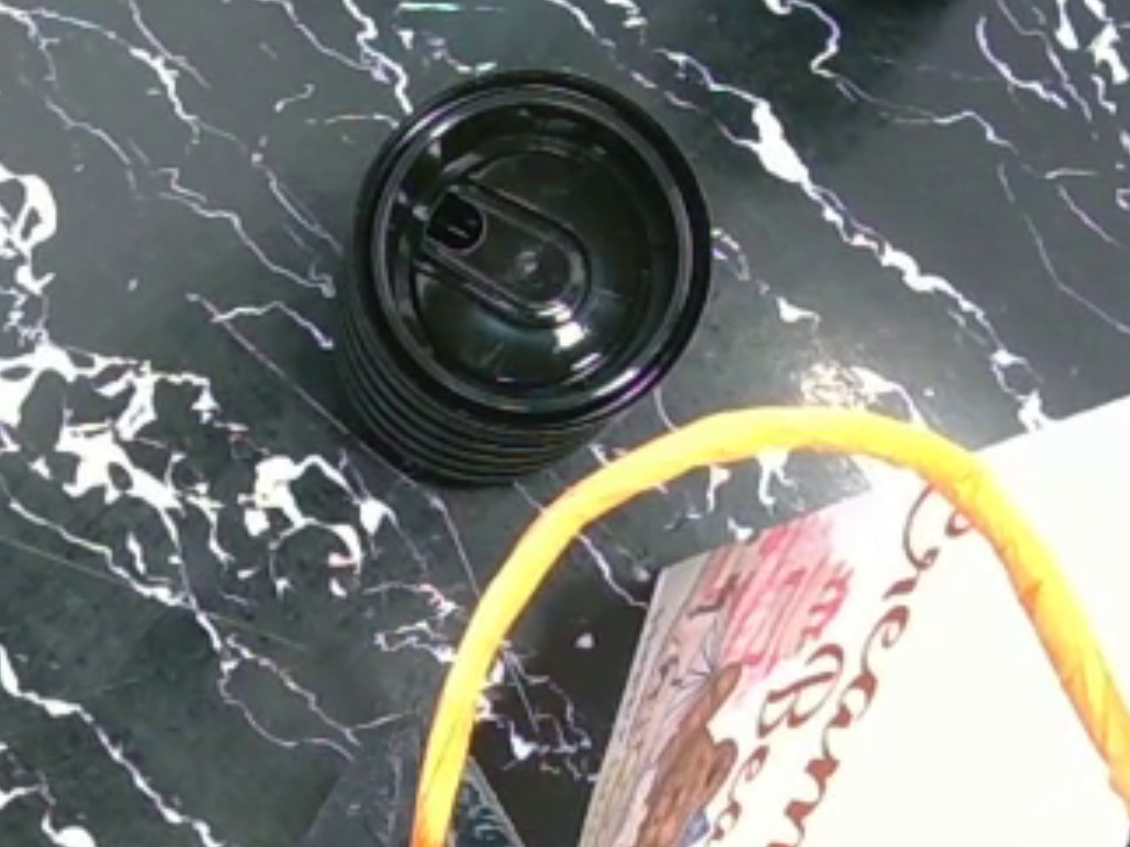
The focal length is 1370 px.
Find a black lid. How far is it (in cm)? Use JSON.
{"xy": [533, 222], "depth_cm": 35.1}
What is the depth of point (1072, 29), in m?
0.450
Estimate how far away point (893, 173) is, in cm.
43.7
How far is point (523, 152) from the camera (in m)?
0.346
